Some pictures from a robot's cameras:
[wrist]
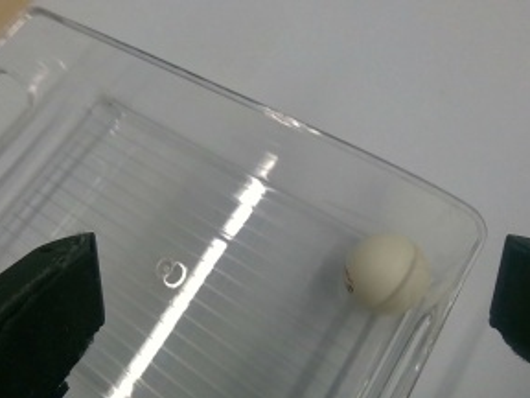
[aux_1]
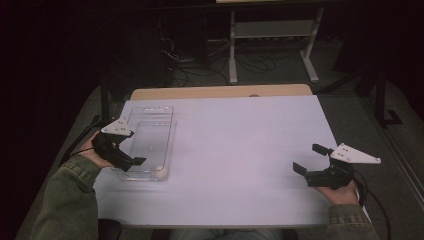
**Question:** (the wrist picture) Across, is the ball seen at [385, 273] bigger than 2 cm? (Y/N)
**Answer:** Y

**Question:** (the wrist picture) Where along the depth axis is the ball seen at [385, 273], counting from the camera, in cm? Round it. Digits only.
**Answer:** 18

